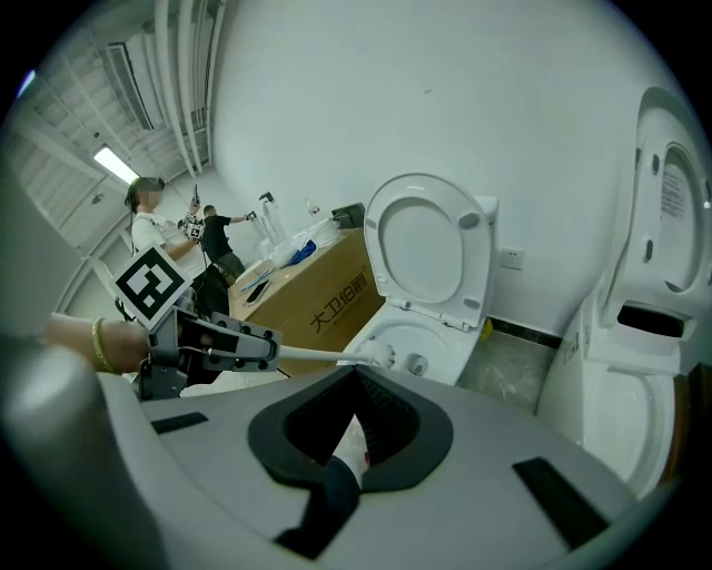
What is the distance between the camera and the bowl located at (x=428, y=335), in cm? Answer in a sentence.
I'd say 55.1 cm.
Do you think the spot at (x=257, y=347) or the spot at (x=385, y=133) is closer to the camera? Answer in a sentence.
The spot at (x=257, y=347) sits closer.
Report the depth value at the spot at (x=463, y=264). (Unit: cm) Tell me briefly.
About 33.4 cm from the camera.
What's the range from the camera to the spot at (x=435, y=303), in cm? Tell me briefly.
About 46.9 cm.
